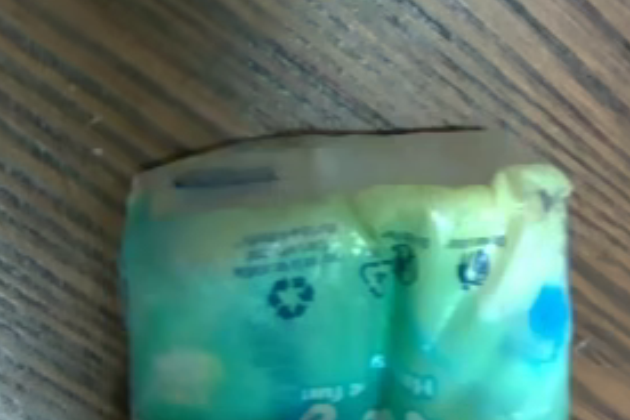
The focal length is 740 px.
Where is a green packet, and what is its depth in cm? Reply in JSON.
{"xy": [352, 345], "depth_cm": 8.2}
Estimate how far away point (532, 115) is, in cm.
10.0
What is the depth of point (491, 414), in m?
0.086
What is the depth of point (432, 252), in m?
0.081
